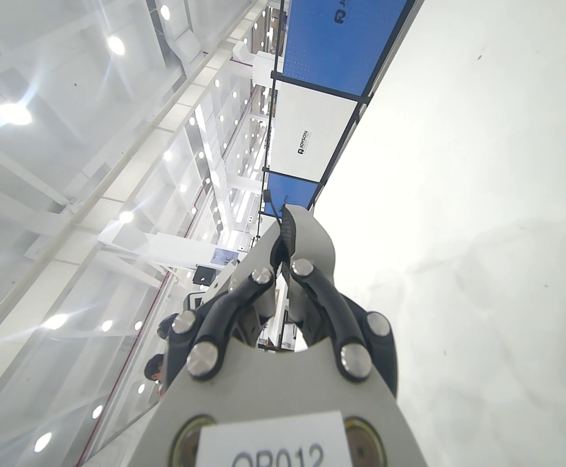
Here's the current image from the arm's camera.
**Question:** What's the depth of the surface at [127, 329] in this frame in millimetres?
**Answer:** 3989

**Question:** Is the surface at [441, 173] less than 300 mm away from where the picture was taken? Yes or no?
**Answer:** yes

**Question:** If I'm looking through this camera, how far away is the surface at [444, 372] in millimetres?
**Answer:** 140

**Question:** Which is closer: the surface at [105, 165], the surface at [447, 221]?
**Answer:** surface at [447, 221]

